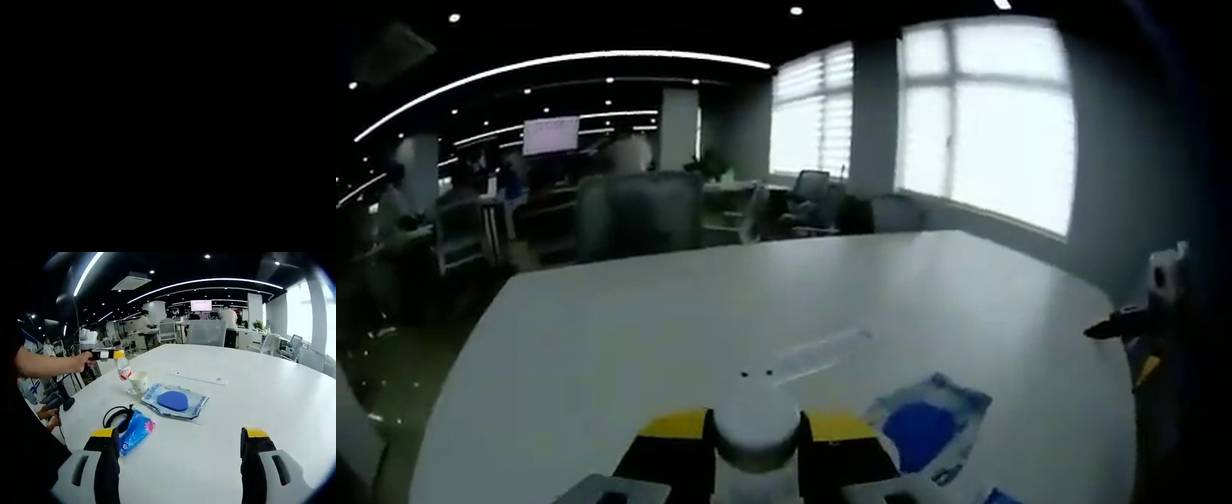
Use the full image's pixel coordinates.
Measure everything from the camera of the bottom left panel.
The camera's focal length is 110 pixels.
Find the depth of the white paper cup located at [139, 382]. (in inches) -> Roughly 15.0 in from the viewpoint.
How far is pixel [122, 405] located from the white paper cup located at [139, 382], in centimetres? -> Roughly 11.9 cm.
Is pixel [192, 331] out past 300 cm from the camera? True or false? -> False.
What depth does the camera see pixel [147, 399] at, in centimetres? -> That's 38.2 cm.
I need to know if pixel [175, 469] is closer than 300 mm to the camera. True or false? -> True.
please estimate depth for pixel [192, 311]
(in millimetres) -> It's about 2715 mm away.
